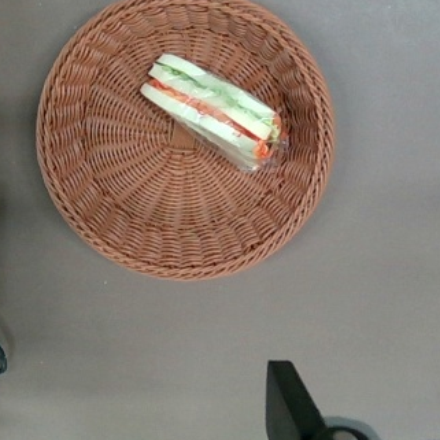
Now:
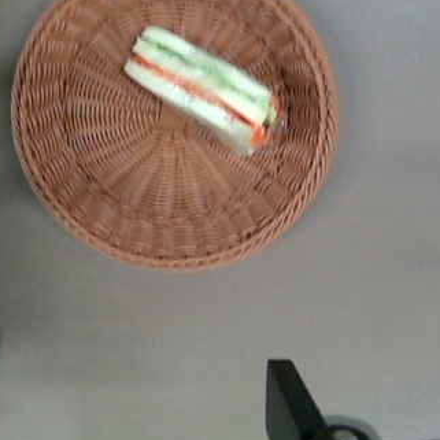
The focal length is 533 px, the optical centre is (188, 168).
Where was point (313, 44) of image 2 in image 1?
[312, 71]
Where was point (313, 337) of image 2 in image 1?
[312, 350]
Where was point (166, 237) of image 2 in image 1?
[175, 248]
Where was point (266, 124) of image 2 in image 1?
[270, 142]
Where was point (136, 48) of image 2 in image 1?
[152, 72]
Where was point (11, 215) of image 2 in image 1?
[29, 227]
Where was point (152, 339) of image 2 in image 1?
[159, 350]
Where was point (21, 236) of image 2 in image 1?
[37, 247]
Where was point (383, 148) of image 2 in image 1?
[377, 169]
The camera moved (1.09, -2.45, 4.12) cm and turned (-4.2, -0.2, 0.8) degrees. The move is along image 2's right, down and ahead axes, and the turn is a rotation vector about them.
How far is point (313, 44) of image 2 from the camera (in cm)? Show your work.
In image 1: (312, 71)
Lens distortion: small
With the camera's turn undone = (312, 71) rotated by (4.2, 0.2, -0.8) degrees = (314, 28)
Shift in y = 28 - 44 = -16 px
Pixels from centre = 28 - 168 = -140 px
Depth = (focal length * move down - pixels from centre * move ahead) / shift = (533 * (-2.45) - (-140) * 4.12) / (-16) = (-1305.85 - (-576.8)) / (-16) = -729.05 / (-16) = 45.6 cm
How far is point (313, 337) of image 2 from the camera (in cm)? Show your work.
In image 1: (312, 350)
Lens distortion: small
With the camera's turn undone = (312, 350) rotated by (4.2, 0.2, -0.8) degrees = (313, 306)
Shift in y = 306 - 337 = -31 px
Pixels from centre = 306 - 168 = 138 px
Depth = (focal length * move down - pixels from centre * move ahead) / shift = (533 * (-2.45) - 138 * 4.12) / (-31) = (-1305.85 - 568.56) / (-31) = -1874.41 / (-31) = 60.5 cm
